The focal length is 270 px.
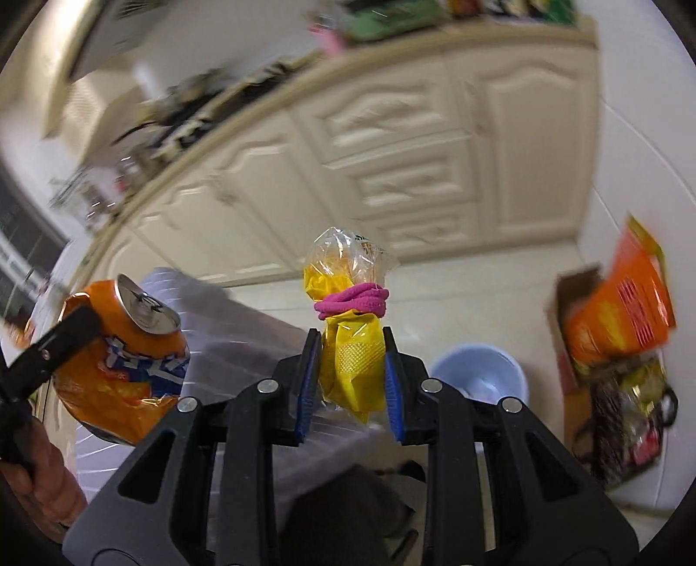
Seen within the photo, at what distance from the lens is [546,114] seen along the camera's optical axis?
0.450 m

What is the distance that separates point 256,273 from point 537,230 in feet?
4.183

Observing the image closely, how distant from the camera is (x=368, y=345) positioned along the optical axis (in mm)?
104

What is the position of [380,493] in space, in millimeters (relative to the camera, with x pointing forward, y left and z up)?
(294, -45, -332)

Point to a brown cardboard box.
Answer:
(561, 312)

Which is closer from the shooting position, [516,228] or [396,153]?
[396,153]

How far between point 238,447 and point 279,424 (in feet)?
0.054

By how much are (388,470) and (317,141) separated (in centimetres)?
98.7

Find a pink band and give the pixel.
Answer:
(351, 301)

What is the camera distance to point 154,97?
3.356ft

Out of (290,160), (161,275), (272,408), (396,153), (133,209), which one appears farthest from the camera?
(133,209)

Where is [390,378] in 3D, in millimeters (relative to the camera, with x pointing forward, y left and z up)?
(86, -14, -37)

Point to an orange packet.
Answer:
(622,309)

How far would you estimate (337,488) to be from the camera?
10.55 inches

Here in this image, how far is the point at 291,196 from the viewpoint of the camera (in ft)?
2.803

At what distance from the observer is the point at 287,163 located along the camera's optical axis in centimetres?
74.4

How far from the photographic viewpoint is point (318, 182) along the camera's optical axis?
79.0cm

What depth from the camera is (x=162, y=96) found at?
1.021 metres

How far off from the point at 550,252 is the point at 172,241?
175.2cm

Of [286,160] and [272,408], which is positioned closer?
[272,408]

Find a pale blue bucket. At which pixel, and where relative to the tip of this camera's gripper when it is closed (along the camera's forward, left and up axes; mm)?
(481, 370), offset (500, -356, -238)
